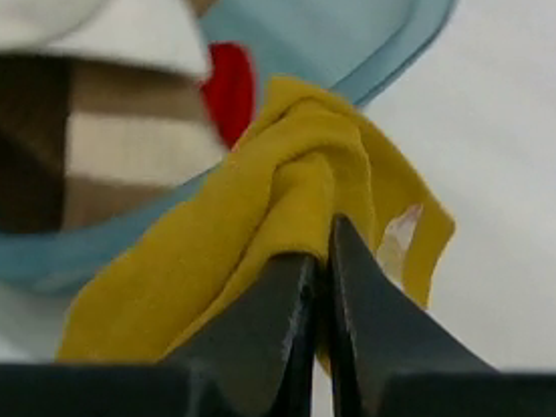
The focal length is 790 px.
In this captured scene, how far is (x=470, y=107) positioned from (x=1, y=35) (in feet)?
0.76

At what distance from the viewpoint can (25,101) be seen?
0.993 feet

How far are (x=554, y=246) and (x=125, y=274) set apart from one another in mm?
248

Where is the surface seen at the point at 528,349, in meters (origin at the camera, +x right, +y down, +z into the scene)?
(0.098, 0.055, 0.309)

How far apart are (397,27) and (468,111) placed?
9.5cm

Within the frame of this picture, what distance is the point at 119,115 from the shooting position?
11.19 inches

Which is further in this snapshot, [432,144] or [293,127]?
[432,144]

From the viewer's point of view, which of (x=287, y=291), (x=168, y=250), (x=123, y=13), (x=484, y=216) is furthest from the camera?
(x=484, y=216)

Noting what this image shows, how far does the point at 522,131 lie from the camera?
1.261 ft

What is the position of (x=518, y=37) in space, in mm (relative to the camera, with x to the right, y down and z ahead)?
(136, -96, 431)

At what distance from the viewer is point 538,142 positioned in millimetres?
380

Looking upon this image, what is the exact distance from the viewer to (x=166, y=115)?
0.950 feet

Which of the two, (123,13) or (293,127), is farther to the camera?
(123,13)

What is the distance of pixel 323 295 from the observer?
0.11m

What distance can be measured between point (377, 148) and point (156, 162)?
0.13 m

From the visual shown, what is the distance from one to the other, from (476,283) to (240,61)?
5.51 inches

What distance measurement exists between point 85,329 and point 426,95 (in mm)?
282

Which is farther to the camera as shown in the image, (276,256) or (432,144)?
(432,144)

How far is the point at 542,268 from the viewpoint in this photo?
33.4 cm

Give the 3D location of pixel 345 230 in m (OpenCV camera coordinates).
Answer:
(0.011, 0.004, 0.133)

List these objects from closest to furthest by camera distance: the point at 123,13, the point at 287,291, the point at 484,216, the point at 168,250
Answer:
the point at 287,291 < the point at 168,250 < the point at 123,13 < the point at 484,216

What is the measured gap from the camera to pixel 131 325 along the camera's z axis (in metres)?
0.14

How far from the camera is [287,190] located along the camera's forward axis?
14.0 centimetres
